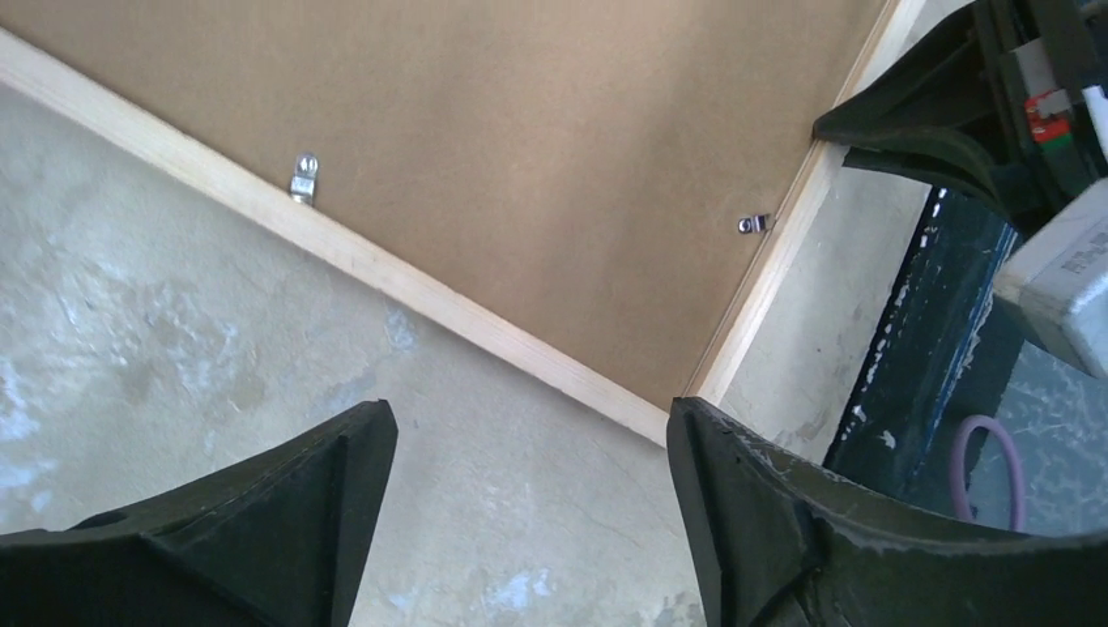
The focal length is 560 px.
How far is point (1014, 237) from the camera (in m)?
0.351
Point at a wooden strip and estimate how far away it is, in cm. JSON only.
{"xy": [35, 75], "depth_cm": 18.7}
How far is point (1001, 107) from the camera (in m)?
0.189
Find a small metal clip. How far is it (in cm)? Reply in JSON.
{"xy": [302, 188], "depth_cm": 21.6}
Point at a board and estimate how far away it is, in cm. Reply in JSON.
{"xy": [552, 140], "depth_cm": 24.5}
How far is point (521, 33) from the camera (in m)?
0.240
